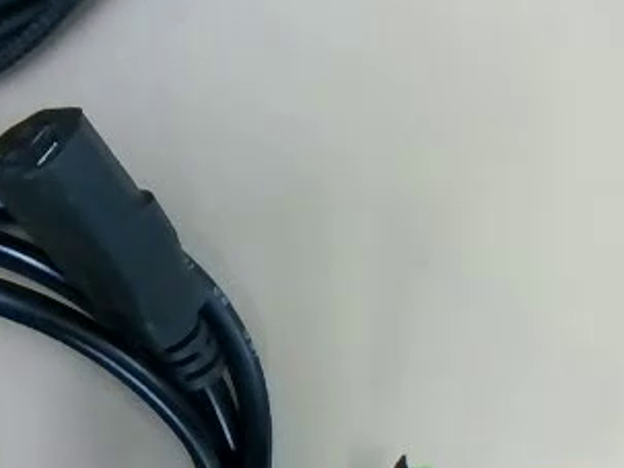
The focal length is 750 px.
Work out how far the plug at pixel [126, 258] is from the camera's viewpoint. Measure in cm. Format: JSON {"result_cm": 12}
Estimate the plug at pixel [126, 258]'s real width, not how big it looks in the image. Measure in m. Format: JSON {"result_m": 0.02}
